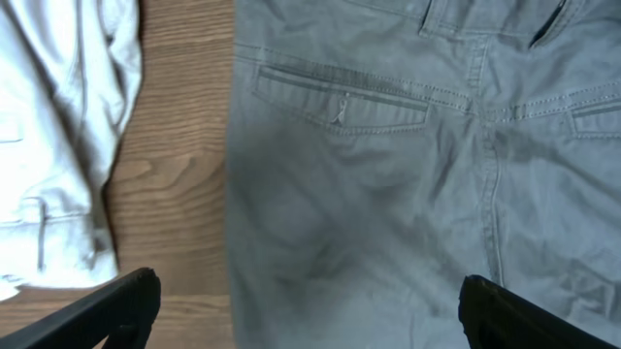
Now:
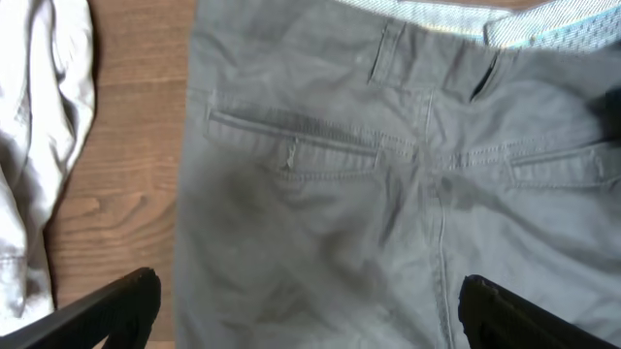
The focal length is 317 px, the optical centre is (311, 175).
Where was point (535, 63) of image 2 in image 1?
[610, 1]
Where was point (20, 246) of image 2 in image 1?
[87, 204]
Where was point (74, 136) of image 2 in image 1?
[124, 99]
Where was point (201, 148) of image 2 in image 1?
[248, 107]
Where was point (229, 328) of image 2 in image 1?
[281, 283]
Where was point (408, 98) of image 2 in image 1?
[460, 48]
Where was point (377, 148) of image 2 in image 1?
[428, 102]
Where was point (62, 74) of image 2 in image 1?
[111, 36]
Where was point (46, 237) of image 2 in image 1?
[104, 198]
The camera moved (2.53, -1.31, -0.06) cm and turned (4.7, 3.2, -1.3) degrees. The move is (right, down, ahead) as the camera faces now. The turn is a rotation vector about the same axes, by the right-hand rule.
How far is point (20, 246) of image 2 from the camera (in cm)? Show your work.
Same point in image 1: (87, 204)
Lens distortion: small
Corrected for the turn = (87, 204) rotated by (-4.7, -3.2, 1.3) degrees = (56, 227)
Parallax in x = 56 - 20 = 36 px
Pixels from centre = 56 - 311 = -255 px
Depth = (focal length * move right - pixels from centre * move ahead) / parallax = (317 * 2.53 - (-255) * (-0.06)) / 36 = (802.01 - 15.3) / 36 = 786.71 / 36 = 21.9 cm
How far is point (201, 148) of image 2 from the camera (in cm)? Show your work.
Same point in image 1: (248, 107)
Lens distortion: small
Corrected for the turn = (248, 107) rotated by (-4.7, -3.2, 1.3) degrees = (232, 132)
Parallax in x = 232 - 201 = 31 px
Pixels from centre = 232 - 311 = -79 px
Depth = (focal length * move right - pixels from centre * move ahead) / parallax = (317 * 2.53 - (-79) * (-0.06)) / 31 = (802.01 - 4.74) / 31 = 797.27 / 31 = 25.7 cm
